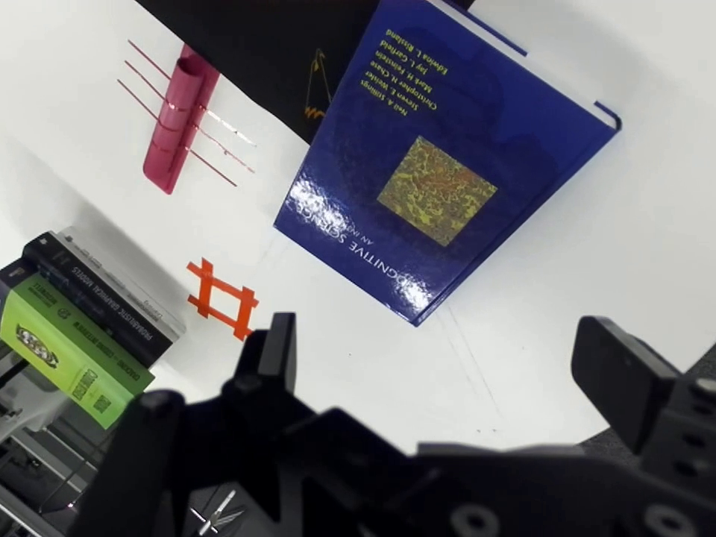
Which of these is closer to the viewer: the surface at [619, 270] or the surface at [694, 398]?
Answer: The surface at [694, 398].
Which of these is closer to the viewer: the surface at [269, 387] or the surface at [474, 95]?
Answer: The surface at [269, 387].
Which of these is closer to the viewer: the surface at [96, 275] or the surface at [309, 186]?
Answer: The surface at [309, 186].
